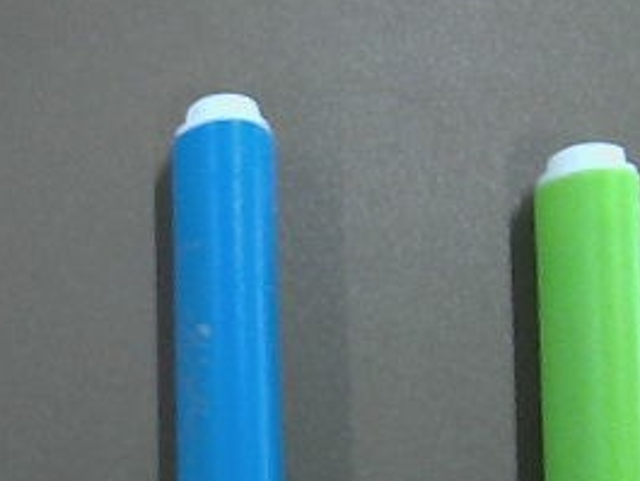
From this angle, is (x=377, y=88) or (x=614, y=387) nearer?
(x=614, y=387)

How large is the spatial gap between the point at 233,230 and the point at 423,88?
50 millimetres

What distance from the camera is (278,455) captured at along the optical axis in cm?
15.4

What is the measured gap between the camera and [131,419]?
6.51 inches

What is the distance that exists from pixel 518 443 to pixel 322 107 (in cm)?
6.2

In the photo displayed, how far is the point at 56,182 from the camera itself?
0.575 feet

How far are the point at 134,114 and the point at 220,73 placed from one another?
0.016 meters

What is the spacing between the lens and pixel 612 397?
166 millimetres

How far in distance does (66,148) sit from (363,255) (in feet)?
0.165

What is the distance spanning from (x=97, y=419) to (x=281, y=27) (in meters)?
0.073

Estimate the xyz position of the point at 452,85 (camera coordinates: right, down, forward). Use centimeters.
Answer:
(2.1, -2.5, 19.3)

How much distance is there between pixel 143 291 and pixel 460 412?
2.05 inches

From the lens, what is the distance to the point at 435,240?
0.183 m

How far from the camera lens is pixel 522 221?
187mm

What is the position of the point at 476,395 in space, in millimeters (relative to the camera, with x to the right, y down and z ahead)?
(24, 24, 176)

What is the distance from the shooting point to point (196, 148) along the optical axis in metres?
0.163

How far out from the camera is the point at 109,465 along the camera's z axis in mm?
162

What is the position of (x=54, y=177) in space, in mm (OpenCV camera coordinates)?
(-42, -10, 175)

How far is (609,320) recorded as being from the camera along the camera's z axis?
16.9 centimetres

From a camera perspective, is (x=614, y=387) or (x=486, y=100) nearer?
(x=614, y=387)
